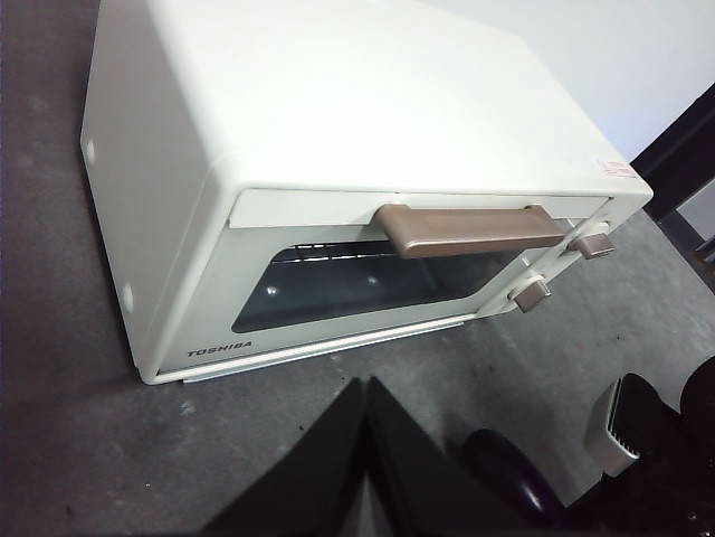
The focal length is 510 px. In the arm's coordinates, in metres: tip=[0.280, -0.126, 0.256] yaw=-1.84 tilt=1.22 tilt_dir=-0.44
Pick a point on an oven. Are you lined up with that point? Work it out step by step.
Oven: pixel (336, 147)
Where the gripper would land if lowered straight down: below the picture
Error right in the picture ≈ -0.008 m
Error up in the picture ≈ 0.138 m
Picture right, in the arm's axes = (cos(yaw), sin(yaw)) = (cos(-1.84), sin(-1.84)) = (-0.266, -0.964)
Picture up, in the arm's axes = (-sin(yaw), cos(yaw)) = (0.964, -0.266)
Move = error right × picture right + error up × picture up = -0.008 × (-0.266, -0.964) + 0.138 × (0.964, -0.266) = (0.135, -0.029) m
Goal = tip + move = (0.280, -0.126) + (0.135, -0.029) = (0.415, -0.155) m
Distance to move = √(0.135² + (-0.029)²) = 0.138 m
Lined up (within 0.02 m)? 0.138 ≥ 0.02, so no
